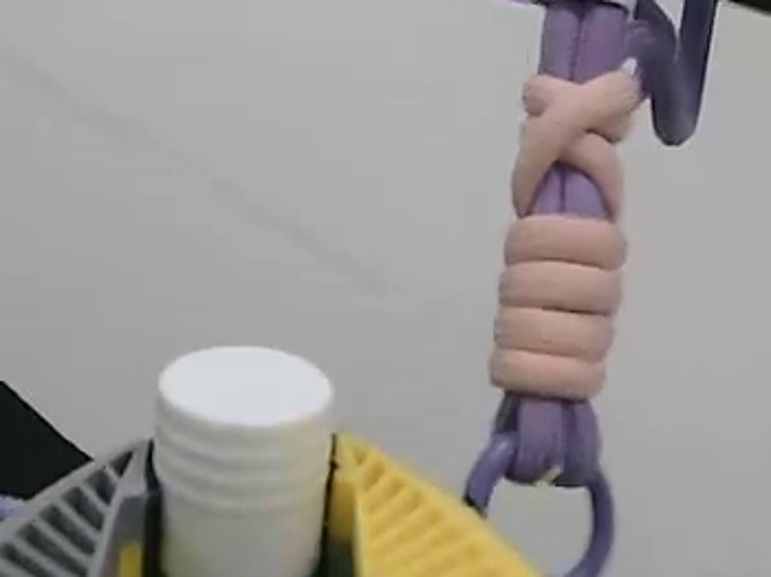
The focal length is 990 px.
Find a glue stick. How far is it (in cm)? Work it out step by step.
Position in the image: (241, 410)
Endpoints: (164, 521), (322, 521)
Size in the image = 322 - 164 = 158 px
Physical size ≈ 1.8 cm
Distance from the camera = focal length × physical size / size in the image = 990 × 1.8 / 158 = 11.3 cm
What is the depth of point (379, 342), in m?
0.58
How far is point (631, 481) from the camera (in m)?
0.56
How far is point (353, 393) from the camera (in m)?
0.59
